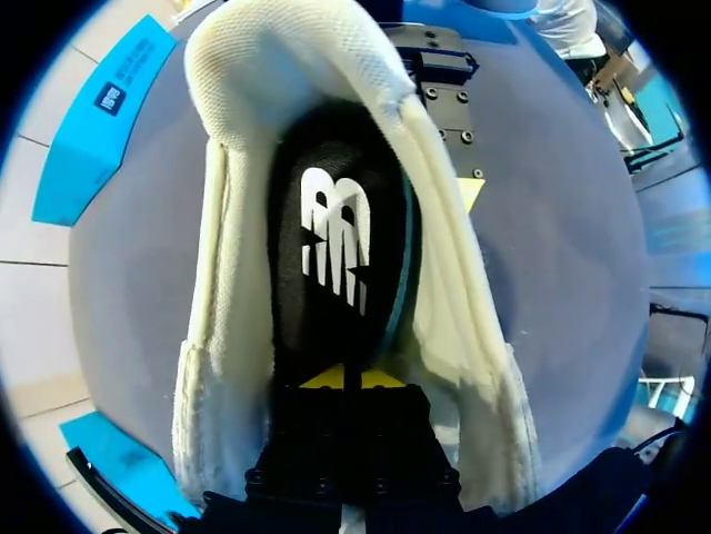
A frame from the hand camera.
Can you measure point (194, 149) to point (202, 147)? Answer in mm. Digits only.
11
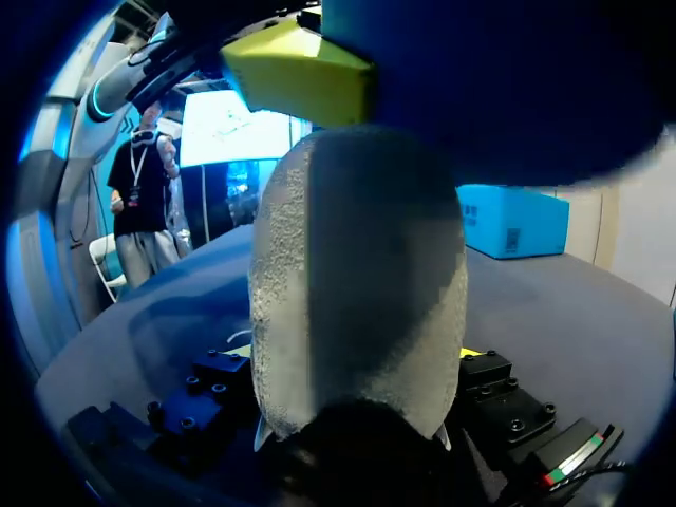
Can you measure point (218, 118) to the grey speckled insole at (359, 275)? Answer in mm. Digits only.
1951
